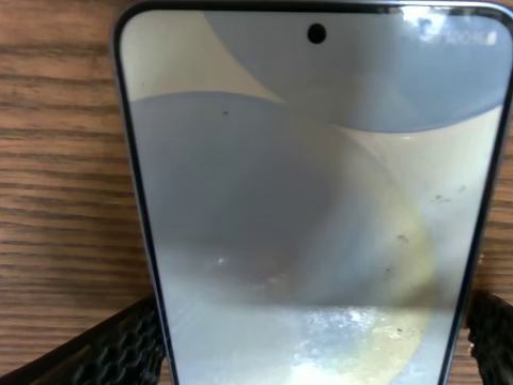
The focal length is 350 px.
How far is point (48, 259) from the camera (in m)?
0.090
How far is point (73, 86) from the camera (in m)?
0.073
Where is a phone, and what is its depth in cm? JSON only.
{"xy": [317, 112], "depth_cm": 6.9}
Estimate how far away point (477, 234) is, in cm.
8.1
